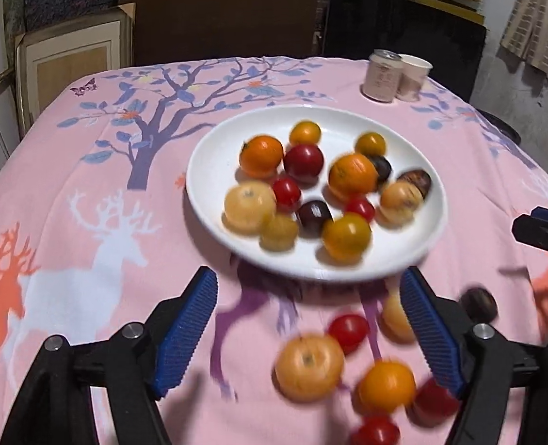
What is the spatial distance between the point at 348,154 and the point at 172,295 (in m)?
0.195

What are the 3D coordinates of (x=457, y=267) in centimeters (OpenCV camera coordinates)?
(17.1, 4.7, 24.2)

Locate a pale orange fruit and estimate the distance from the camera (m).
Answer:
(309,367), 0.160 m

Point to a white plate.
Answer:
(219, 166)

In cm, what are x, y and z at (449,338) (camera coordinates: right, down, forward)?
(4.8, 3.4, 6.9)

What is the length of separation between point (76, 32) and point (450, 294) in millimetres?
1493

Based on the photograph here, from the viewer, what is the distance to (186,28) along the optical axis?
104.3 cm

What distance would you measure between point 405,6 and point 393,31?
5.87 inches

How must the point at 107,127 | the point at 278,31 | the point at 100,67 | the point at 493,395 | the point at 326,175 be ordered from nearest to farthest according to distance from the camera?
the point at 493,395, the point at 326,175, the point at 107,127, the point at 100,67, the point at 278,31

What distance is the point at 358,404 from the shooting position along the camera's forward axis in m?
0.165

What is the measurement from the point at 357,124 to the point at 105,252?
320mm

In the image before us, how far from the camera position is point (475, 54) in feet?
4.041

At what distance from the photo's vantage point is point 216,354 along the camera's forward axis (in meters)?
0.187

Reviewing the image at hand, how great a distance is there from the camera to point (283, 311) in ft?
0.686

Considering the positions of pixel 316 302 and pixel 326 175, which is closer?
pixel 316 302

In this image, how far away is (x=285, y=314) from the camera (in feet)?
0.683

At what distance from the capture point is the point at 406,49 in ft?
3.888

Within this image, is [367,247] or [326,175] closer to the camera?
[367,247]

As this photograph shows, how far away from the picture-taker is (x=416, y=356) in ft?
0.617
